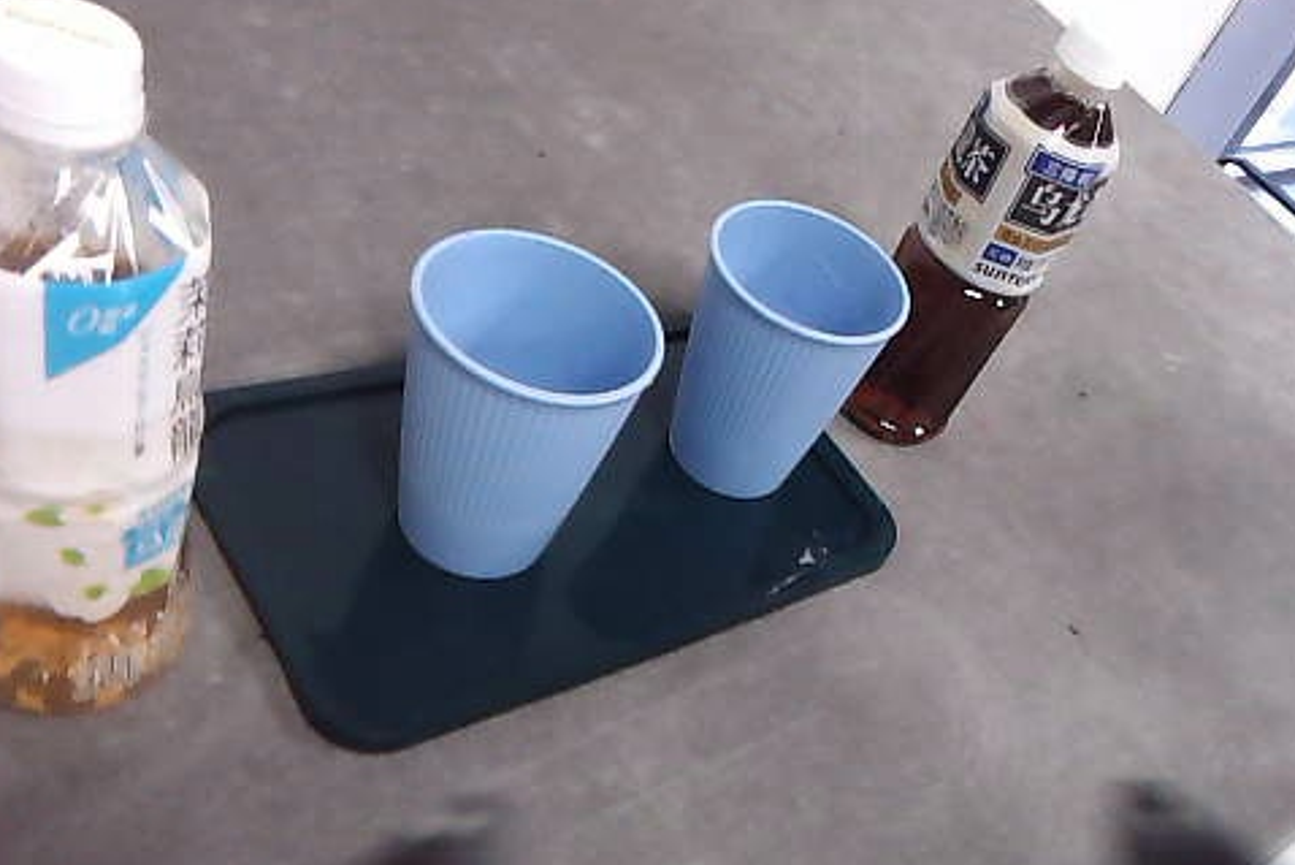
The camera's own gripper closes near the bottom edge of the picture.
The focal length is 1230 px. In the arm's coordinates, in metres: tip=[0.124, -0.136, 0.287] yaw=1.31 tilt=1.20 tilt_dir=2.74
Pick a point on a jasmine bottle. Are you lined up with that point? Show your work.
Jasmine bottle: pixel (58, 351)
Going straight down, the gripper lands: below the image
Offset right in the image ≈ -0.139 m
Offset up in the image ≈ 0.155 m
Image right, in the arm's axes = (cos(yaw), sin(yaw)) = (cos(1.31), sin(1.31)) = (0.258, 0.966)
Image up, in the arm's axes = (-sin(yaw), cos(yaw)) = (-0.966, 0.258)
Move = offset right * image right + offset up * image up = -0.139 * (0.258, 0.966) + 0.155 * (-0.966, 0.258) = (-0.186, -0.094) m
Goal = tip + move = (0.124, -0.136) + (-0.186, -0.094) = (-0.062, -0.230) m
Distance to move = sqrt((-0.186)^2 + (-0.094)^2) = 0.208 m
Lined up (within 0.02 m)? 0.208 >= 0.02, so no
